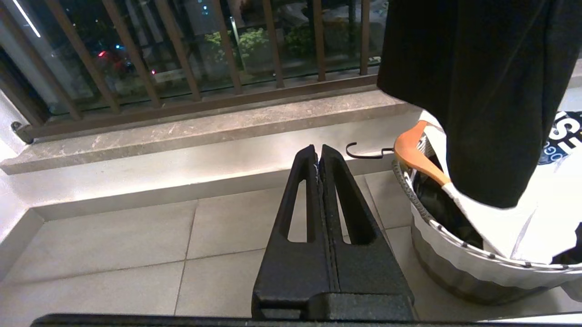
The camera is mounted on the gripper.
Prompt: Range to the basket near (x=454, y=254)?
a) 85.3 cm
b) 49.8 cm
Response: b) 49.8 cm

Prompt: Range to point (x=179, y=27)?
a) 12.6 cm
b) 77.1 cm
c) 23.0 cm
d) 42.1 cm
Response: b) 77.1 cm

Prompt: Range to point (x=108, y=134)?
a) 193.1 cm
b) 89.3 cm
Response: b) 89.3 cm

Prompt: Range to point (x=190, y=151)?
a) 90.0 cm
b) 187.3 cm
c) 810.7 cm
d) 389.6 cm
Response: a) 90.0 cm

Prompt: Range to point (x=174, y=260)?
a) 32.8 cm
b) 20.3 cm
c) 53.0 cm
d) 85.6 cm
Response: d) 85.6 cm

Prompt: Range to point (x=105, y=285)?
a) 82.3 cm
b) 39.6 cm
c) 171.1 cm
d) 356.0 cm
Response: a) 82.3 cm

